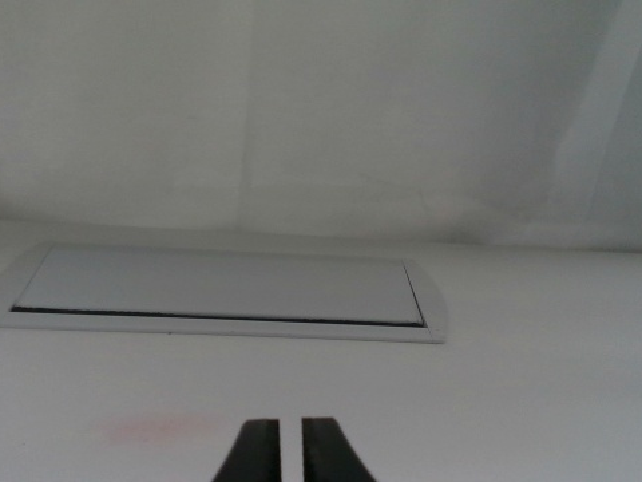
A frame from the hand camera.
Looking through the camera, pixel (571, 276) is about 21.9 inches away.
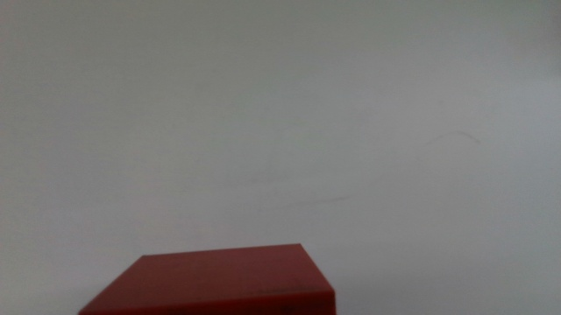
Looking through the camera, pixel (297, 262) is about 5.1 inches away.
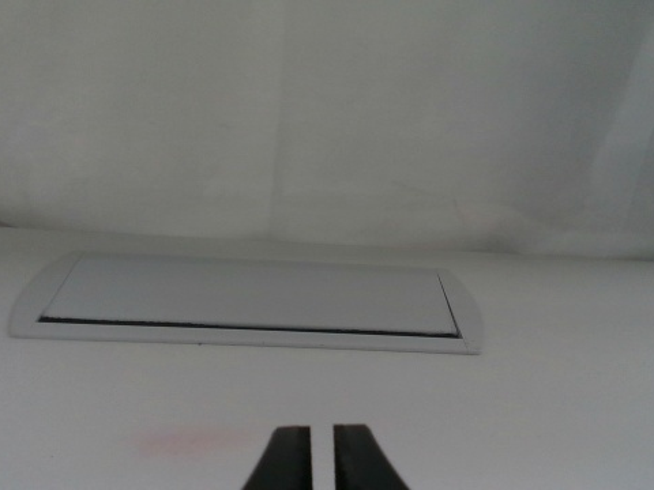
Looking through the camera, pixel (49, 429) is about 13.5 inches away.
